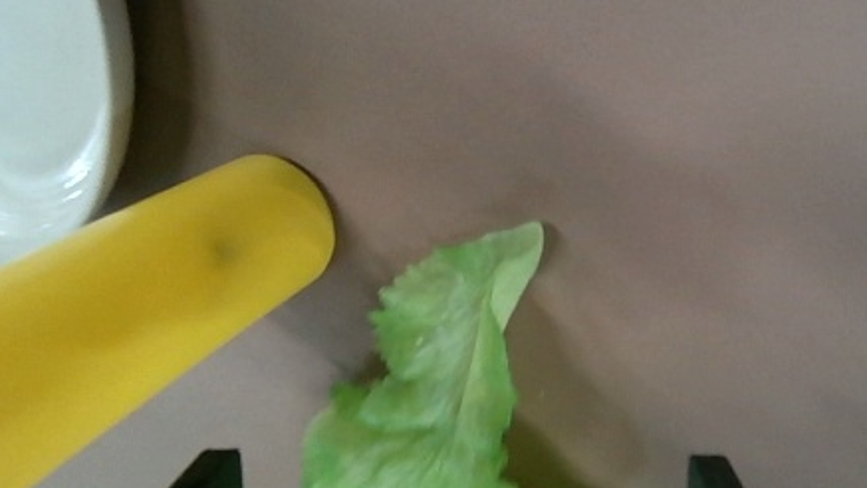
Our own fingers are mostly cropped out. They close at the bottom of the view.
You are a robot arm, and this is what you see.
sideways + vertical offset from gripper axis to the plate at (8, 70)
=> left by 7.0 inches, up by 3.6 inches
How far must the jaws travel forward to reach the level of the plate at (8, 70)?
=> 5.2 inches
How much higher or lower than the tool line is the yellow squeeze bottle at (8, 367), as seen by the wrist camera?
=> up by 1.0 inches
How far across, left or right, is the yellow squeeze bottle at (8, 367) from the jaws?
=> left by 3.7 inches
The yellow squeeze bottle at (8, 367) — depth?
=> 6.1 inches
